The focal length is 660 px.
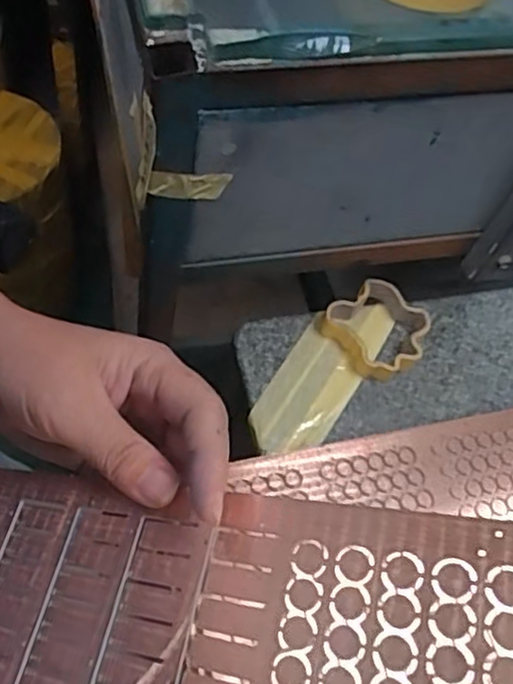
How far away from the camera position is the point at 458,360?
0.54m

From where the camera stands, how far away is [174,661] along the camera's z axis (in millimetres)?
215

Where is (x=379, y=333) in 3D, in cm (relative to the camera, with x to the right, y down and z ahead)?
(9.6, -0.9, 54.1)

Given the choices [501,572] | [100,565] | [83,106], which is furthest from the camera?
[83,106]

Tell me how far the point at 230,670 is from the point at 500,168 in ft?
1.18

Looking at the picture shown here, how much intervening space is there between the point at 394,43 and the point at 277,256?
0.553 ft

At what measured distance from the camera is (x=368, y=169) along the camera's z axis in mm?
415

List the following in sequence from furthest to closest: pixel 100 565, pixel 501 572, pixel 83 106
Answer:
pixel 83 106
pixel 100 565
pixel 501 572

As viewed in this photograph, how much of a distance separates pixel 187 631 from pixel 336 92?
26.9cm

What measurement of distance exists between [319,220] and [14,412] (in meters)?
0.26

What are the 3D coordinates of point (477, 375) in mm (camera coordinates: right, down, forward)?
(168, 24, 534)

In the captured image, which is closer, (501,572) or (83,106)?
(501,572)

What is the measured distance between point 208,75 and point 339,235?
0.577 feet

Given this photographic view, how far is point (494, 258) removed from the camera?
1.646 ft

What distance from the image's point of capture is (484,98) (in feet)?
1.26

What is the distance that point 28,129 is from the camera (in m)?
0.83

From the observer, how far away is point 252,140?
36.4cm

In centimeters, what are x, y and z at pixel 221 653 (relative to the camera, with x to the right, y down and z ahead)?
(-1.2, 9.7, 21.1)

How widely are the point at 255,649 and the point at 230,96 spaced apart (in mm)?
253

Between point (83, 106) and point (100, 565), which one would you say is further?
point (83, 106)

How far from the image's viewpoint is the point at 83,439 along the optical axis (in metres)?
0.25

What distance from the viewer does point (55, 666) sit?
226 millimetres
